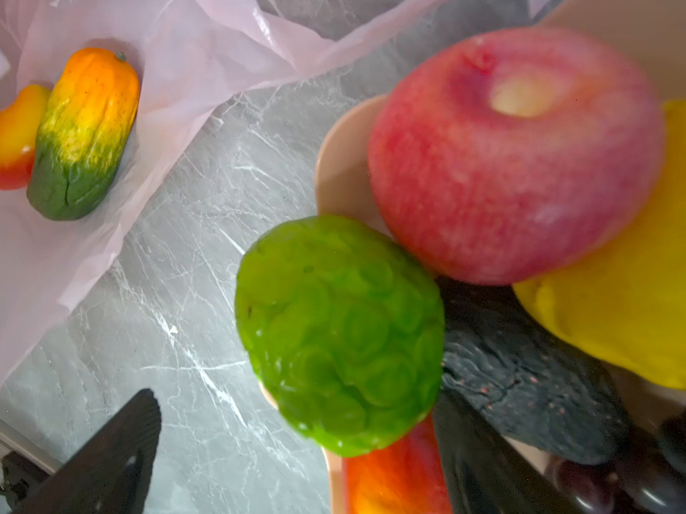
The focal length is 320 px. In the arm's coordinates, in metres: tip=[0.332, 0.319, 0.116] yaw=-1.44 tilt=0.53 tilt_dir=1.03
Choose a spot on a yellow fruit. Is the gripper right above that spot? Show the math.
Yellow fruit: at (662, 304)
Spot straight below the gripper: (296, 406)
Error right in the image ≈ 0.084 m
Error up in the image ≈ 0.034 m
Image right, in the arm's axes = (cos(yaw), sin(yaw)) = (cos(-1.44), sin(-1.44)) = (0.130, -0.991)
Image up, in the arm's axes = (-sin(yaw), cos(yaw)) = (0.991, 0.130)
Move = error right × image right + error up × image up = 0.084 × (0.130, -0.991) + 0.034 × (0.991, 0.130) = (0.045, -0.079) m
New position = tip + move = (0.332, 0.319) + (0.045, -0.079) = (0.377, 0.240) m
Distance to move = √(0.045² + (-0.079)²) = 0.091 m
Lined up (within 0.02 m)? 0.091 ≥ 0.02, so no
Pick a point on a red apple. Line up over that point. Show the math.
Red apple: at (516, 145)
Spot straight below the gripper: (296, 406)
Error right in the image ≈ 0.049 m
Error up in the image ≈ 0.068 m
Image right, in the arm's axes = (cos(yaw), sin(yaw)) = (cos(-1.44), sin(-1.44)) = (0.130, -0.991)
Image up, in the arm's axes = (-sin(yaw), cos(yaw)) = (0.991, 0.130)
Move = error right × image right + error up × image up = 0.049 × (0.130, -0.991) + 0.068 × (0.991, 0.130) = (0.074, -0.040) m
New position = tip + move = (0.332, 0.319) + (0.074, -0.040) = (0.406, 0.279) m
Distance to move = √(0.074² + (-0.040)²) = 0.084 m
Already lined up (within 0.02 m)? 0.084 ≥ 0.02, so no
